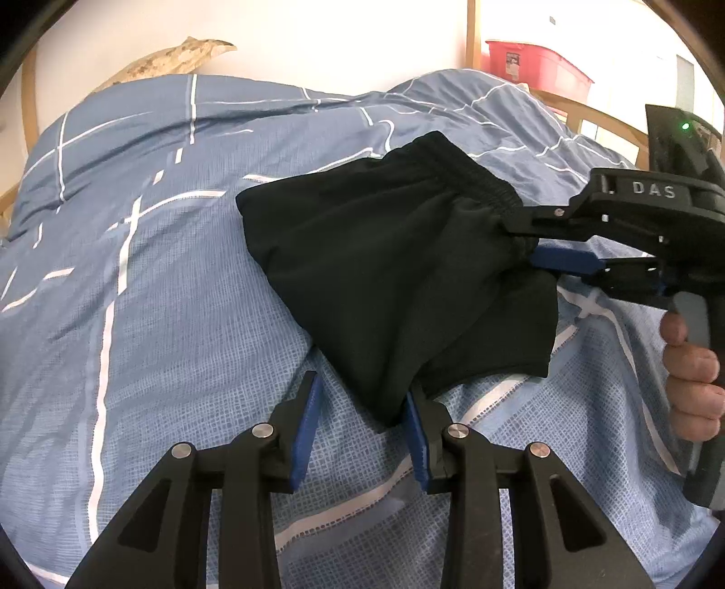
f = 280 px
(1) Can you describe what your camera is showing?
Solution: Two grippers are at a folded black garment lying on a blue cover with white lines, with a hand holding the gripper on the right and a red container in the background.
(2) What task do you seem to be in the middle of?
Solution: Handling or folding a garment
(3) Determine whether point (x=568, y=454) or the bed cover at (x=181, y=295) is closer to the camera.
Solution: point (x=568, y=454)
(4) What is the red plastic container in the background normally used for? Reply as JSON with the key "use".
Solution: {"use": "storing things"}
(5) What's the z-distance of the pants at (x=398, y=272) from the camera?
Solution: roughly 13.6 cm
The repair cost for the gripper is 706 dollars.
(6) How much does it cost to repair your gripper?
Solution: 706 dollars
